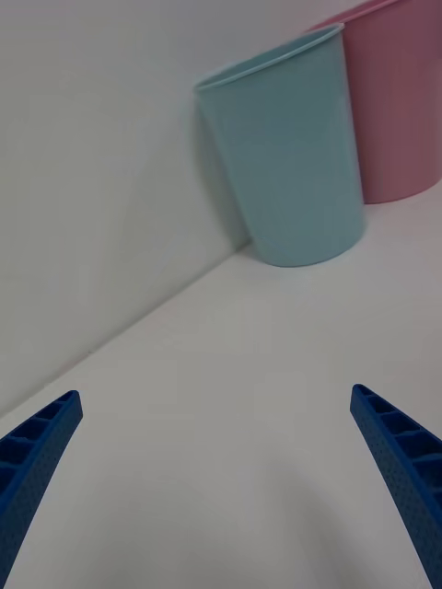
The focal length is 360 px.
Operator: To hold on to the part of the pink bin at (391,60) with a single half-width crop, which side should I cut away, right or left?
Robot: left
Operator: Going by the picture, should the pink bin at (391,60) be shifted right or left to make it more off-centre?
Robot: right
